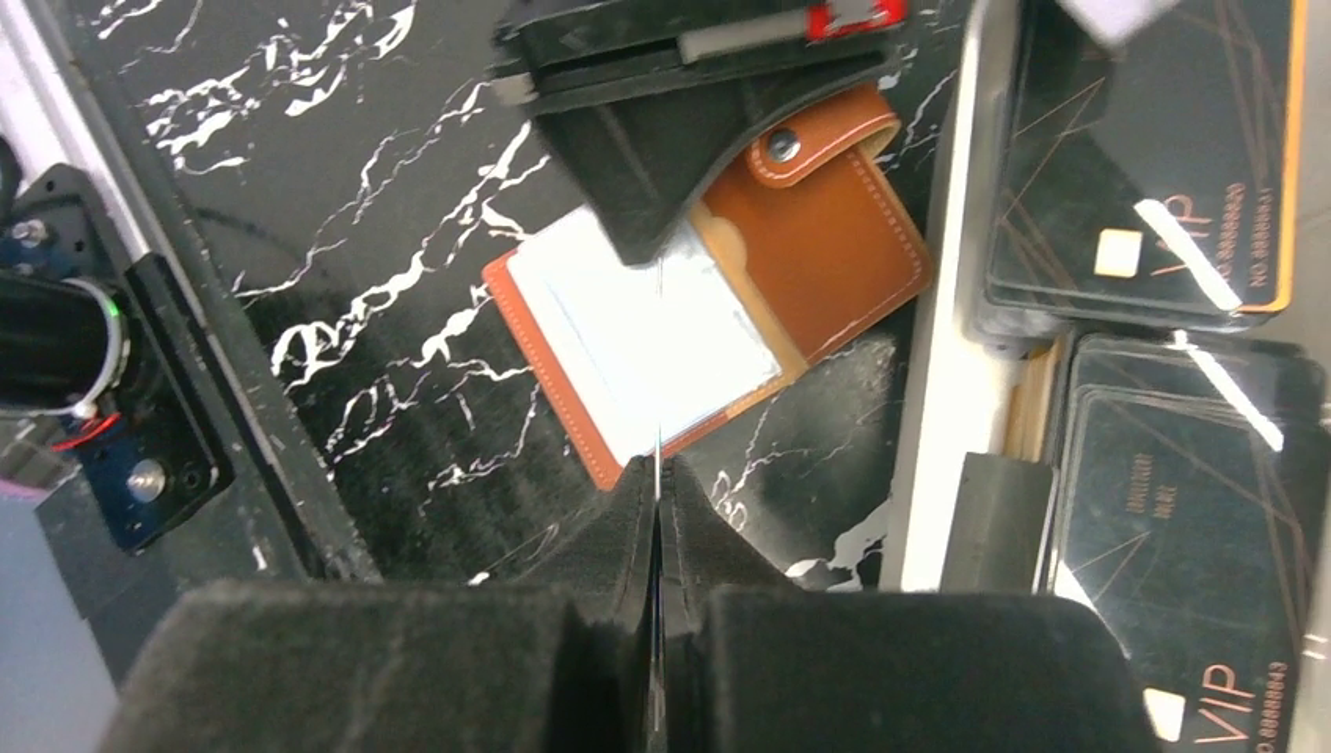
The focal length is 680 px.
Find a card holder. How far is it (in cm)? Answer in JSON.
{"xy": [663, 345], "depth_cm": 25.8}
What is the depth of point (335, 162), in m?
0.31
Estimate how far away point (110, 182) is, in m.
0.35
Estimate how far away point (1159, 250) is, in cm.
16.0
